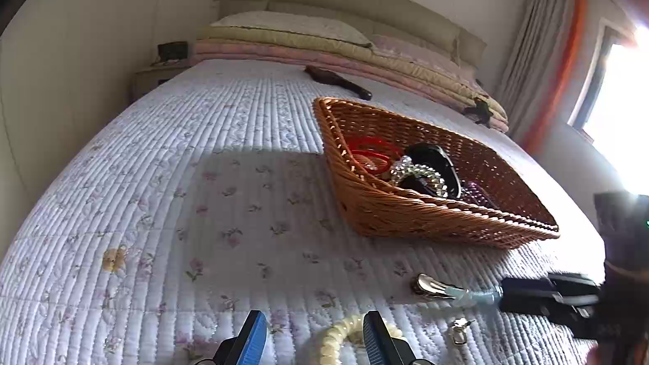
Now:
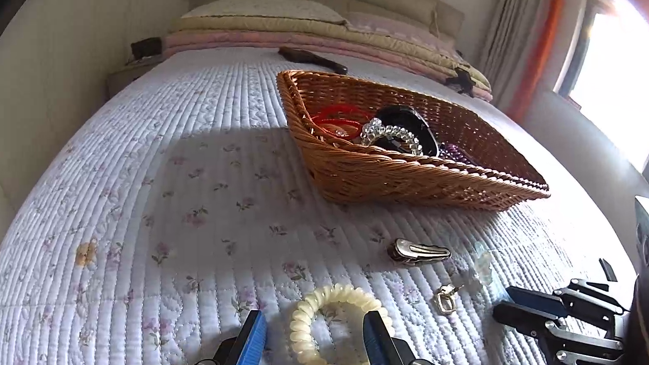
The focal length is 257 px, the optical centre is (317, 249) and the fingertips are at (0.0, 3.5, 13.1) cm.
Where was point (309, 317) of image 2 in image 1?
[338, 343]
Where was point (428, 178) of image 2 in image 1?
[452, 221]
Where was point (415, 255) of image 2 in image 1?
[433, 291]
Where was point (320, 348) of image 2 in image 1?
out of view
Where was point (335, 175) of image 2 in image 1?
[368, 212]
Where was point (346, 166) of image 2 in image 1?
[383, 207]
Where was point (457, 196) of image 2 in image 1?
[474, 235]
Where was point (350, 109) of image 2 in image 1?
[379, 141]
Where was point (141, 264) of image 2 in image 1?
[174, 278]
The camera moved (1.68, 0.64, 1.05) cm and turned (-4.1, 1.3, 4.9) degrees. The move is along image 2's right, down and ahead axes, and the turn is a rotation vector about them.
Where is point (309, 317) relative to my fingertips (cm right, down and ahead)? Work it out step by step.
Same point in image 1: (338, 343)
Lens distortion: small
With the camera's turn undone = (338, 343) rotated by (4.1, -1.3, -4.9) degrees = (339, 321)
Shift in x = 339 - 309 = 30 px
Pixels from centre = 339 - 317 = 22 px
Depth = (focal length · move right - pixels from centre · move ahead) / shift = (257 · 1.68 - 22 · 1.05) / 30 = (431.76 - 23.1) / 30 = 408.66 / 30 = 13.6 cm
Right of the camera = (x - centre x) · depth / focal length = (309 - 317) · 13.6 / 257 = -0.4 cm
Down from the camera = (y - centre y) · depth / focal length = (317 - 249) · 13.6 / 257 = 3.6 cm
From the fingertips = (right, down, depth) - fingertips = (-0.4, 3.6, 13.6) - (0.0, 3.5, 13.1) = (-0.4, 0.1, 0.5) cm
Between the fingers? yes
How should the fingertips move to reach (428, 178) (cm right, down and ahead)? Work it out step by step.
Same point in image 1: (452, 221)
Lens distortion: too large to triangulate
Estimated depth ≈ 15.4 cm
Right of the camera ≈ 7.3 cm
Down from the camera ≈ -4.7 cm
From the fingertips = (right, down, depth) - fingertips = (7.3, -4.7, 15.4) - (0.0, 3.5, 13.1) = (7.3, -8.2, 2.3) cm
Between the fingers? no
